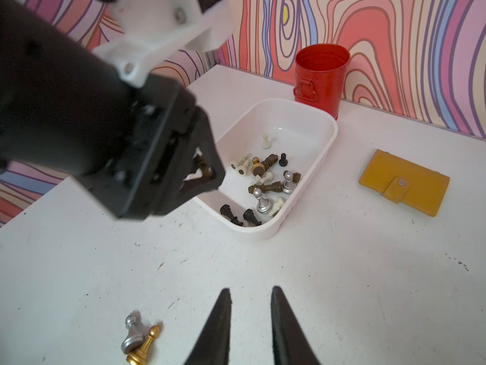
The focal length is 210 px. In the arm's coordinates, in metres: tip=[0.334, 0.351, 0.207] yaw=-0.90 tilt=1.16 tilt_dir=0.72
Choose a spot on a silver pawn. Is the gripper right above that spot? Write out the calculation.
Silver pawn: pixel (263, 207)
Spot straight below the gripper: (273, 338)
Gap right in the image ≈ -0.006 m
Gap up in the image ≈ 0.158 m
Image right, in the arm's axes = (cos(yaw), sin(yaw)) = (cos(-0.90), sin(-0.90)) = (0.622, -0.783)
Image up, in the arm's axes = (-sin(yaw), cos(yaw)) = (0.783, 0.622)
Move = gap right × image right + gap up × image up = -0.006 × (0.622, -0.783) + 0.158 × (0.783, 0.622) = (0.120, 0.103) m
New position = tip + move = (0.334, 0.351) + (0.120, 0.103) = (0.454, 0.454) m
Length of the move = √(0.120² + 0.103²) = 0.158 m
Lined up (within 0.02 m)? 0.158 ≥ 0.02, so no
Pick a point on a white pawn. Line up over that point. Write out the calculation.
White pawn: pixel (265, 136)
Spot straight below the gripper: (273, 338)
Gap right in the image ≈ 0.003 m
Gap up in the image ≈ 0.303 m
Image right, in the arm's axes = (cos(yaw), sin(yaw)) = (cos(-0.90), sin(-0.90)) = (0.622, -0.783)
Image up, in the arm's axes = (-sin(yaw), cos(yaw)) = (0.783, 0.622)
Move = gap right × image right + gap up × image up = 0.003 × (0.622, -0.783) + 0.303 × (0.783, 0.622) = (0.239, 0.186) m
New position = tip + move = (0.334, 0.351) + (0.239, 0.186) = (0.573, 0.537) m
Length of the move = √(0.239² + 0.186²) = 0.303 m
Lined up already (within 0.02 m)? 0.303 ≥ 0.02, so no
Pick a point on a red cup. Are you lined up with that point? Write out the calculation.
Red cup: pixel (322, 60)
Spot straight below the gripper: (273, 338)
Gap right in the image ≈ 0.124 m
Gap up in the image ≈ 0.411 m
Image right, in the arm's axes = (cos(yaw), sin(yaw)) = (cos(-0.90), sin(-0.90)) = (0.622, -0.783)
Image up, in the arm's axes = (-sin(yaw), cos(yaw)) = (0.783, 0.622)
Move = gap right × image right + gap up × image up = 0.124 × (0.622, -0.783) + 0.411 × (0.783, 0.622) = (0.399, 0.159) m
New position = tip + move = (0.334, 0.351) + (0.399, 0.159) = (0.733, 0.510) m
Length of the move = √(0.399² + 0.159²) = 0.430 m
Lined up (within 0.02 m)? 0.430 ≥ 0.02, so no
